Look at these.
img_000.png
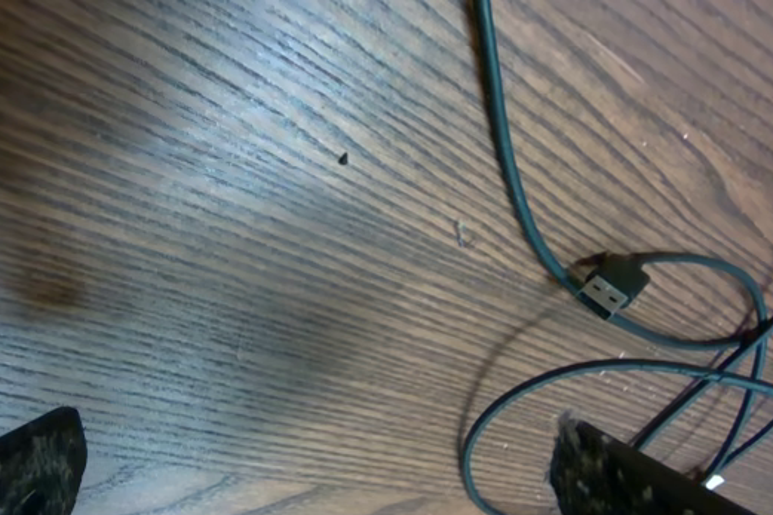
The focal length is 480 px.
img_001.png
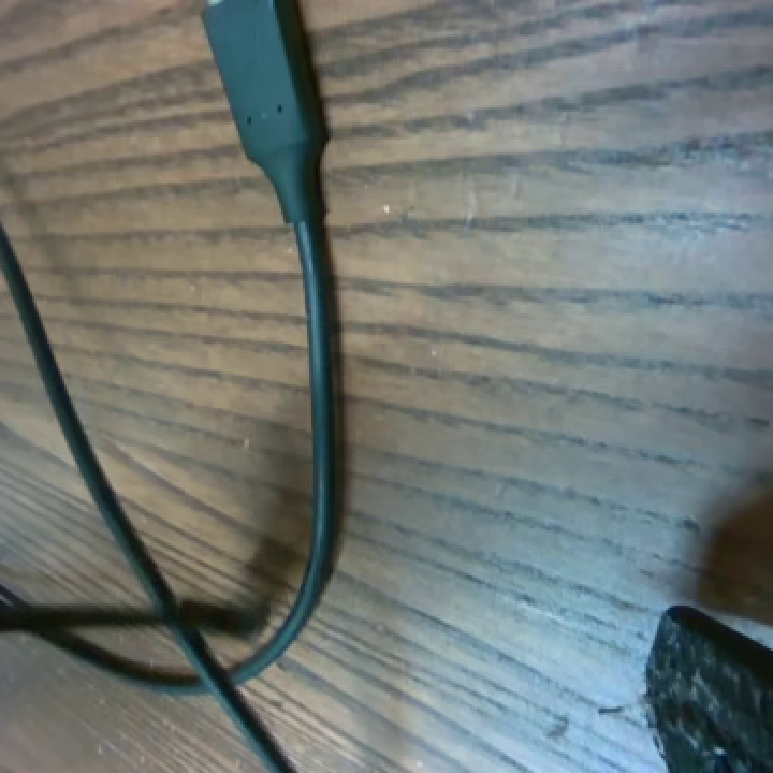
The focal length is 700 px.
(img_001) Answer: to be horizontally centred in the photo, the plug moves right.
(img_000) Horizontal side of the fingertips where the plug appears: right
